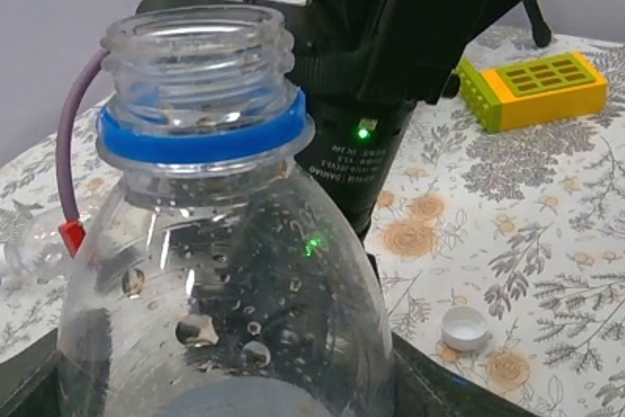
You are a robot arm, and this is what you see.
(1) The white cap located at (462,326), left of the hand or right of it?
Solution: Right, no doubt.
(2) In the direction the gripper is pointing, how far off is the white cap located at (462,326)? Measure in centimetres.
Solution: Looks like 15.7 centimetres.
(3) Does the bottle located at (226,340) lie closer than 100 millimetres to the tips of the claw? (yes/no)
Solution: Yes
